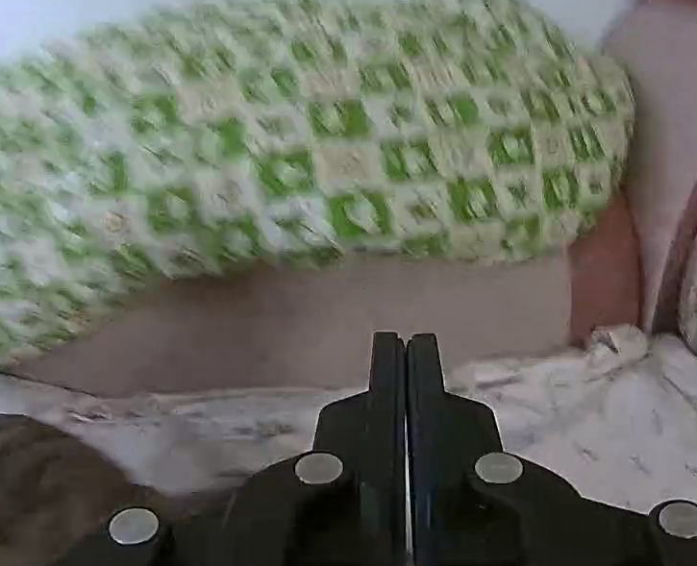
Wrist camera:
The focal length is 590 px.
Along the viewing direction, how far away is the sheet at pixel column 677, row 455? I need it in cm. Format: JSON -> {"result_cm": 44.8}
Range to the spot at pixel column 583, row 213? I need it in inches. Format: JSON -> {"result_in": 20.0}
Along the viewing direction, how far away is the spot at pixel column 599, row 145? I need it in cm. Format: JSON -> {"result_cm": 52.1}
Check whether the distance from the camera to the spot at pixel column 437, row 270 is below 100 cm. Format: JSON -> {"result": true}
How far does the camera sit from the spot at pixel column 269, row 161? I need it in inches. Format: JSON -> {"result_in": 17.2}
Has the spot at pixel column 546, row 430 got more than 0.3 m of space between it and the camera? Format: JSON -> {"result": true}
